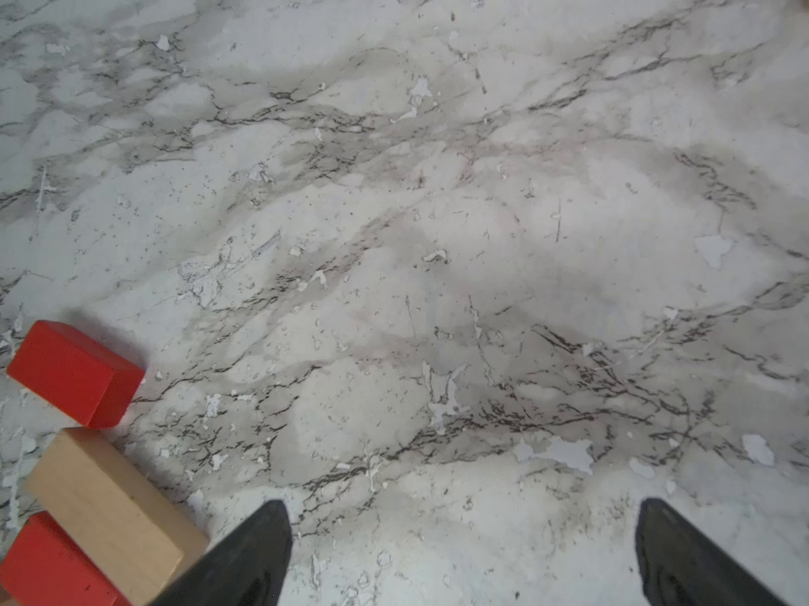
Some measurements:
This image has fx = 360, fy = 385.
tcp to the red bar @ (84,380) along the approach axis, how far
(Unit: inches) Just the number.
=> 3.2
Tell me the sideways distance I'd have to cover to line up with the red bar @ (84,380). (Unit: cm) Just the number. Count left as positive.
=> +18.3
